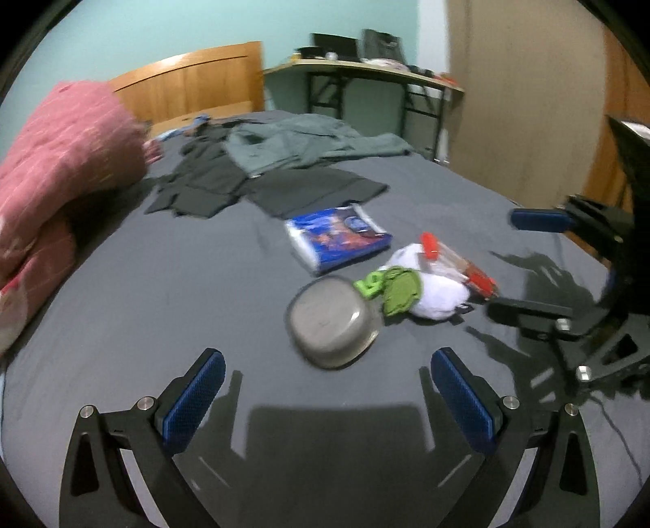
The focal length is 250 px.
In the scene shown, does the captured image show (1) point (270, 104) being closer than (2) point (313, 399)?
No

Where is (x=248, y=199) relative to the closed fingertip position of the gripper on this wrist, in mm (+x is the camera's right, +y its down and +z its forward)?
(-88, -126, 136)

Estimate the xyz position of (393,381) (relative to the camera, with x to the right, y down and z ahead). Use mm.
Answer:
(31, 47, 108)

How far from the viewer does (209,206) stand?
0.251 m

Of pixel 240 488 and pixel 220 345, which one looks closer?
pixel 240 488

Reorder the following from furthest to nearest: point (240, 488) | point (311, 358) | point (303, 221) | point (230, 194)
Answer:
point (230, 194) → point (303, 221) → point (311, 358) → point (240, 488)

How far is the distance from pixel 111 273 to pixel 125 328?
3.29 inches

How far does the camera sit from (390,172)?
34.7 cm

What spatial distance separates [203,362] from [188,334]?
5.1cm

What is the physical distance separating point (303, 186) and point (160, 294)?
19.0cm

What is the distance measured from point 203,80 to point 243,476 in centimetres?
158.6

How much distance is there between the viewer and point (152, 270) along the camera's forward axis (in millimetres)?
169

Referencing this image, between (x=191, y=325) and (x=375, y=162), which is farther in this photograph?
(x=375, y=162)

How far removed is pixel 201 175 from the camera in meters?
0.296

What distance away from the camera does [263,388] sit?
10.7cm

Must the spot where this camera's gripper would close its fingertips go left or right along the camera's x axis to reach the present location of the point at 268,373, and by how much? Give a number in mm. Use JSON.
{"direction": "left", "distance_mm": 27}

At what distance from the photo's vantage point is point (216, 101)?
3.480ft

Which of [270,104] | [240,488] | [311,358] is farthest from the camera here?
[270,104]

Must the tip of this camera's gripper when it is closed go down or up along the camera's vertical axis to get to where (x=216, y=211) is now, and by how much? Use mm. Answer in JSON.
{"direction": "up", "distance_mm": 109}

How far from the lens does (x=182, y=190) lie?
0.277 m

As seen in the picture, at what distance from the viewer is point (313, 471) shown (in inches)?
3.21

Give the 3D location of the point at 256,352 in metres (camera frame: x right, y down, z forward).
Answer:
(-0.035, 0.036, 0.120)

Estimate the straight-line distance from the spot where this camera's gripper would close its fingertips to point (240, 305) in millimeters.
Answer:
56

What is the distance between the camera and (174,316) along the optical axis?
0.136 meters

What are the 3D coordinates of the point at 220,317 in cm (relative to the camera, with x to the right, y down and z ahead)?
(-6.1, 2.1, 13.7)

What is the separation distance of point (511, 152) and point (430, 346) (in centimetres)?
181.6

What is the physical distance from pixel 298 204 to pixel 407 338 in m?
0.176
